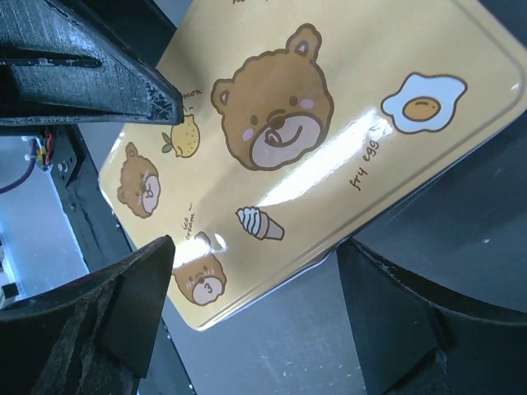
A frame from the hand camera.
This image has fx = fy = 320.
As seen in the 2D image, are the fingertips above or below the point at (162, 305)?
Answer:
above
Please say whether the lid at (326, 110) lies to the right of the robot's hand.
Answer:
yes
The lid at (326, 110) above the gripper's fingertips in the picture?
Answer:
yes
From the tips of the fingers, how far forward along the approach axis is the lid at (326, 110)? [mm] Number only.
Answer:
17
